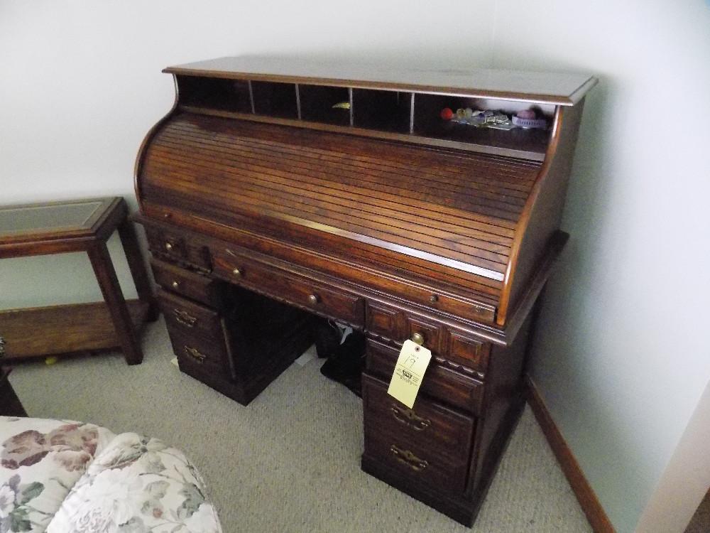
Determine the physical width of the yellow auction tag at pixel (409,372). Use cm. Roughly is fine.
~7 centimetres.
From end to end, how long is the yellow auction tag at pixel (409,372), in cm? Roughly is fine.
~14 centimetres.
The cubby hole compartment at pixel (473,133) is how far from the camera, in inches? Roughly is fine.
~60 inches.
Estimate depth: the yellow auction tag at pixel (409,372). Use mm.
~1535 millimetres.
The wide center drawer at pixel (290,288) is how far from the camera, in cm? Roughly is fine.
~168 centimetres.
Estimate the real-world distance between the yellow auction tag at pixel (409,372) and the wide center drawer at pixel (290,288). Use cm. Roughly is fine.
~39 centimetres.
